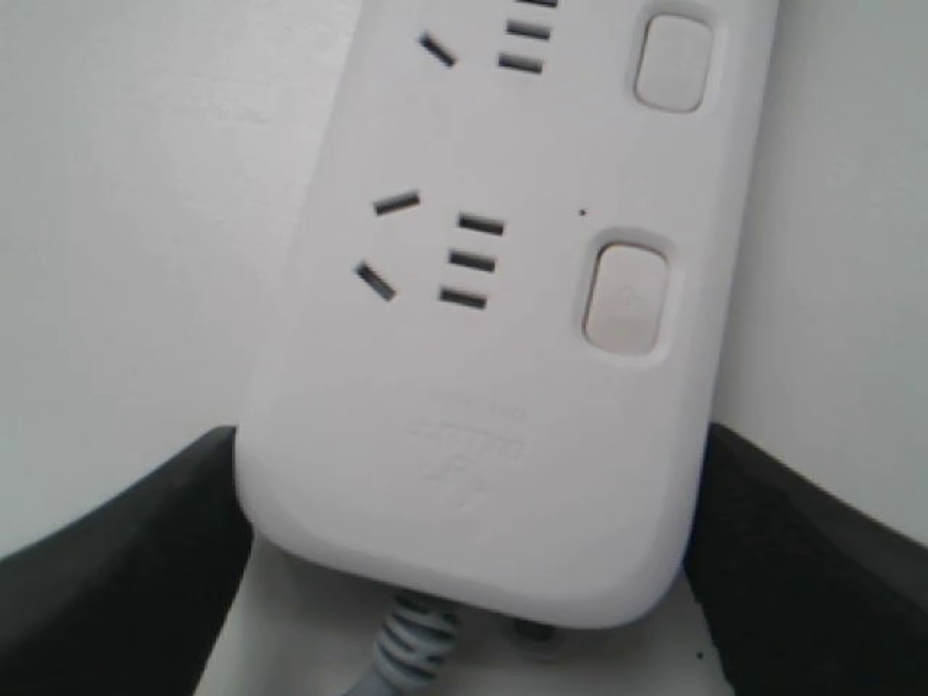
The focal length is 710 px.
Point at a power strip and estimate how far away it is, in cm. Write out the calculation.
Position in the image: (479, 363)
Endpoints: (292, 251), (724, 322)
Size in pixels = √((724 − 292)² + (322 − 251)²) = 438 px
Real size ≈ 6.9 cm
Distance = focal length × real size / size in pixels = 710 × 6.9 / 438 = 11.2 cm
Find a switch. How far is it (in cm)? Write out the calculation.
Position in the image: (627, 297)
Endpoints: (615, 353), (638, 247)
Size in pixels = √((638 − 615)² + (353 − 247)²) = 108 px
Real size ≈ 1.8 cm
Distance = focal length × real size / size in pixels = 710 × 1.8 / 108 = 11.8 cm
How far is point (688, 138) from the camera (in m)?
0.12
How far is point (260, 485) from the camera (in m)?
0.10
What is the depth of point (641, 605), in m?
0.10
